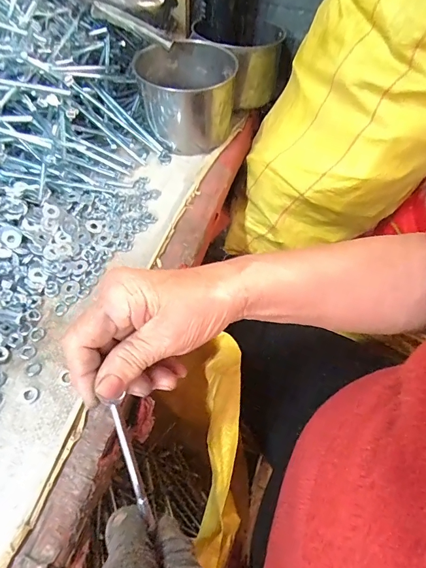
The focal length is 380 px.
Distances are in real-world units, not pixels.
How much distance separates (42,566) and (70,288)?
0.227 metres

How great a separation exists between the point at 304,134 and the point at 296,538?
451mm

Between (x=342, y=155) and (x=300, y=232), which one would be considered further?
(x=300, y=232)

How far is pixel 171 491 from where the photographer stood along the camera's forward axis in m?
0.590

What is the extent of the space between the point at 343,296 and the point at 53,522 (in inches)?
10.66

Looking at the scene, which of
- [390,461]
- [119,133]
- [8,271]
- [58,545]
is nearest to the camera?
[390,461]

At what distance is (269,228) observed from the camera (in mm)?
576

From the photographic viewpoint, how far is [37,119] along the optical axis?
0.447m

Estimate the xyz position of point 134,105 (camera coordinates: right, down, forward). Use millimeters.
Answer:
(-109, -249, 528)

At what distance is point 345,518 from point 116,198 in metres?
0.390

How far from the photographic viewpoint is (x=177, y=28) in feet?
1.887

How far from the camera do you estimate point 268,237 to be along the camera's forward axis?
1.910 ft

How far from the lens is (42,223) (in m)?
0.406

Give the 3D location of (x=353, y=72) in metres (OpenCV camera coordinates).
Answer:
(0.159, -0.239, 0.428)

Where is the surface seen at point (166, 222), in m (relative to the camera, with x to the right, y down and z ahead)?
(-0.054, -0.072, 0.442)

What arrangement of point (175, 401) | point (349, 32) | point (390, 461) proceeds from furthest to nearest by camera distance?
point (175, 401)
point (349, 32)
point (390, 461)

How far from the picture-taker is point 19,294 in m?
0.365

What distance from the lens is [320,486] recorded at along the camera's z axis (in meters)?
0.260

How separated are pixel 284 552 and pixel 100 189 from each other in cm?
40.6

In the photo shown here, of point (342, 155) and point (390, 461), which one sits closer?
point (390, 461)

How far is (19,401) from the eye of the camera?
0.312m

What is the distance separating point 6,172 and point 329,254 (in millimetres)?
362
